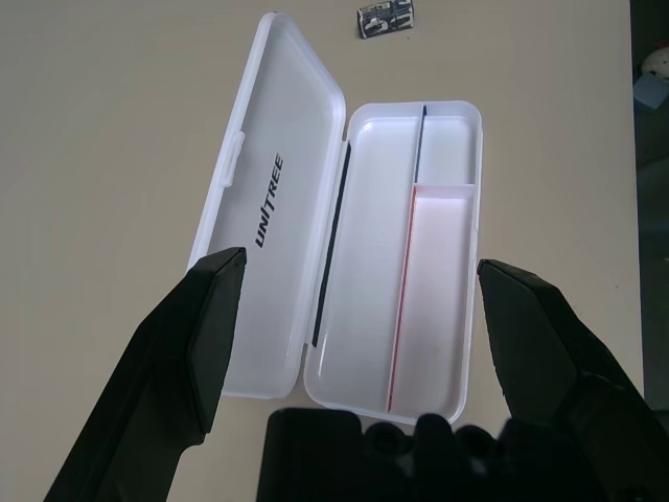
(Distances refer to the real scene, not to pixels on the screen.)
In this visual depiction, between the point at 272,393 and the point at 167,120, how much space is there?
0.25 metres

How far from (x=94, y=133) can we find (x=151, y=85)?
6.6cm

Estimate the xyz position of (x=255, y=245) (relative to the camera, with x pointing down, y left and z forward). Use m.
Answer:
(-0.004, 0.040, 0.211)

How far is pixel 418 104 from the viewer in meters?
0.28

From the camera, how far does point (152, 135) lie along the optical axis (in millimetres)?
347

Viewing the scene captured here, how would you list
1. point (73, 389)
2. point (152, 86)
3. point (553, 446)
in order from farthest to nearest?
point (152, 86)
point (73, 389)
point (553, 446)

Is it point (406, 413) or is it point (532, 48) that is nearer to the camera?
point (406, 413)

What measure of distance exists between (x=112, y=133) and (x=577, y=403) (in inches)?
15.58

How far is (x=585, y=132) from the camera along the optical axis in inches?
9.80

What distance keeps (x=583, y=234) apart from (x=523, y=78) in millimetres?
116

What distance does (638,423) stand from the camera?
0.07 m

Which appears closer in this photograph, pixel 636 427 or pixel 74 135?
pixel 636 427

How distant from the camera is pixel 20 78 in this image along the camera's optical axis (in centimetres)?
43.2

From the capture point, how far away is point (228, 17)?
37.9cm

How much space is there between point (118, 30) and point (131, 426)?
46.9 cm

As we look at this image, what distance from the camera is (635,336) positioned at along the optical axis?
204 millimetres

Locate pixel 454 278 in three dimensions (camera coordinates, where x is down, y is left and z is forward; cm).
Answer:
(1.5, -6.9, 23.6)

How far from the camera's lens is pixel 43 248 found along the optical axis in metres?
0.33

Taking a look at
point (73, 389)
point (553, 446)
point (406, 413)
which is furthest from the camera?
point (73, 389)

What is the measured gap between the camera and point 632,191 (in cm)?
22.9

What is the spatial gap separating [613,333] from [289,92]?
0.708 feet

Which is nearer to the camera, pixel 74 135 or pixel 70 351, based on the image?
pixel 70 351

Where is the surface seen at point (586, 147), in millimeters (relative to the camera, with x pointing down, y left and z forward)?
(-62, -152, 245)
